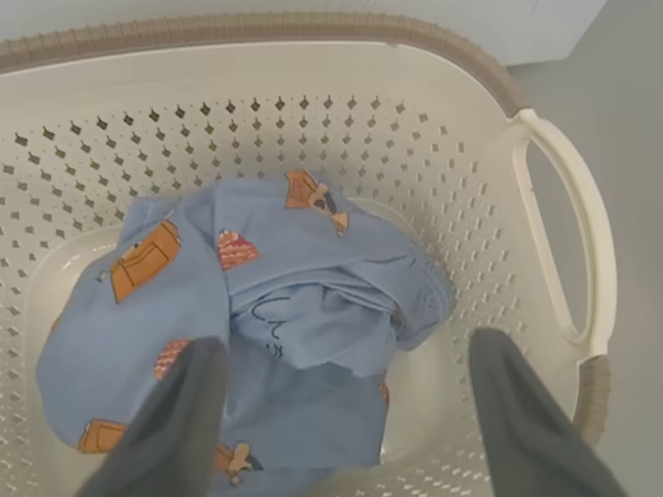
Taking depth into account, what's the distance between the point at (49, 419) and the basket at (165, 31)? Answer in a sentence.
The segment joining the point at (49, 419) and the basket at (165, 31) has a length of 17.6 centimetres.
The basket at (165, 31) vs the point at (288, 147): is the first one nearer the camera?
Yes
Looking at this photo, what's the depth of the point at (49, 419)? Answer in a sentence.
From where the picture was taken, the point at (49, 419) is about 28.1 centimetres away.
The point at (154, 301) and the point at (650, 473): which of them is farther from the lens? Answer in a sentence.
Of the pair the point at (154, 301) and the point at (650, 473), the one farther out is the point at (650, 473).
